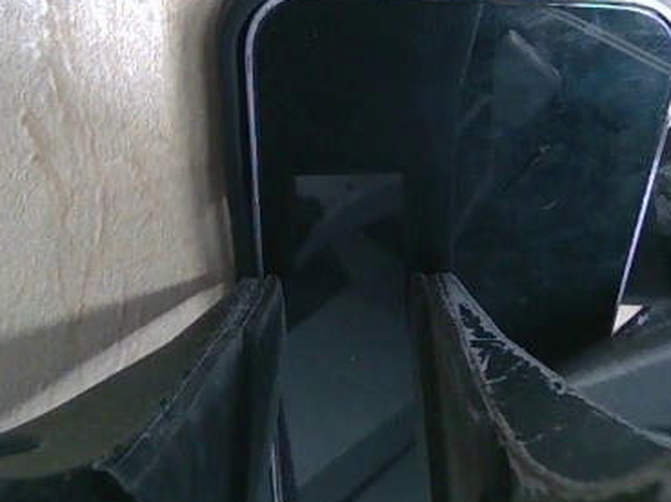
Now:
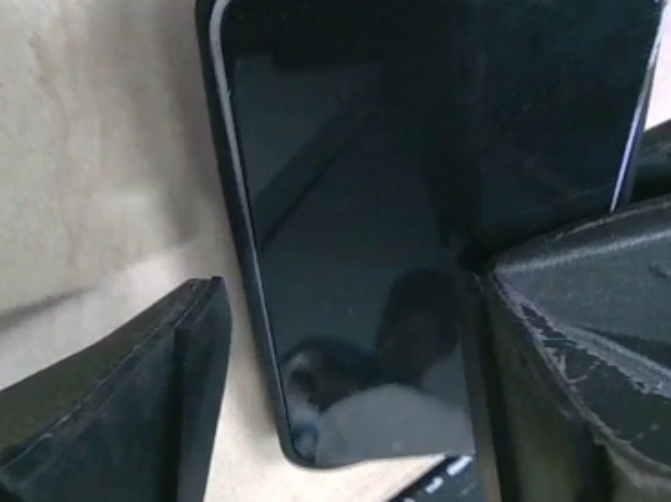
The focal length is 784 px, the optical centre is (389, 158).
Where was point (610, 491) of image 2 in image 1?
on the gripper
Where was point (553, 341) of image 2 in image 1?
on the gripper
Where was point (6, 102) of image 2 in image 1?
out of view
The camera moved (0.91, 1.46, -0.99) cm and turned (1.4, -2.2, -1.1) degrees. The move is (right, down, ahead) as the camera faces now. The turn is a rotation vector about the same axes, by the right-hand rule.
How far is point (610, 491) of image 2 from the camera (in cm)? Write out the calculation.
Match in image 1: it moves with the camera, so can't triangulate
Depth by eye ≈ 7.2 cm
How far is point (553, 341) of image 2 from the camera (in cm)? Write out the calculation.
Match in image 1: it moves with the camera, so can't triangulate
Depth by eye ≈ 10.7 cm
